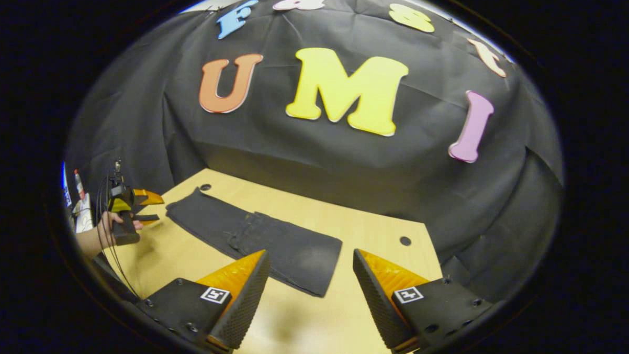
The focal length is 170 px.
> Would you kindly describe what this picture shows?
A wide-angle view shows a gripper with yellow-orange and black fingers facing a table with a dark folded garment on it, while a hand holds another gripper at the left and colourful letters hang on a black backdrop.
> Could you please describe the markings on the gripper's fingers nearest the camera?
Each one has a square black-and-white marker on it.
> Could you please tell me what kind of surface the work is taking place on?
It is a light wood-coloured table.
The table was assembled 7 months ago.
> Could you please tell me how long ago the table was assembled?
7 months ago
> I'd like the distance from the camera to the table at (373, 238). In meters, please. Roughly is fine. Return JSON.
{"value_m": 0.53}
